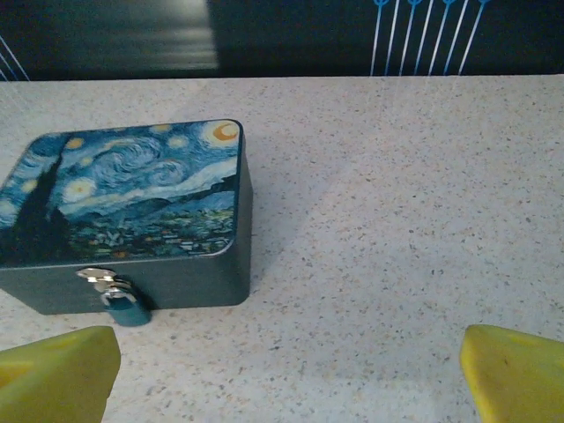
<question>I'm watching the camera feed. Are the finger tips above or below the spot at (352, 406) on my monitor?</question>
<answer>Above</answer>
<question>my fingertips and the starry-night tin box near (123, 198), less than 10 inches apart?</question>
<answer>Yes</answer>
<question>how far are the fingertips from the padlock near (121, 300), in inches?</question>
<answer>7.1 inches</answer>
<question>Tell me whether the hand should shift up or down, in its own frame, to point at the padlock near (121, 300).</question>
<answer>Down</answer>
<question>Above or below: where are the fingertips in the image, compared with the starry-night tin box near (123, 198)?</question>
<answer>Below</answer>
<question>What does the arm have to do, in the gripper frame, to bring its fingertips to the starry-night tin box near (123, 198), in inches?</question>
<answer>Left 4.3 inches / down 0.8 inches / forward 5.6 inches</answer>
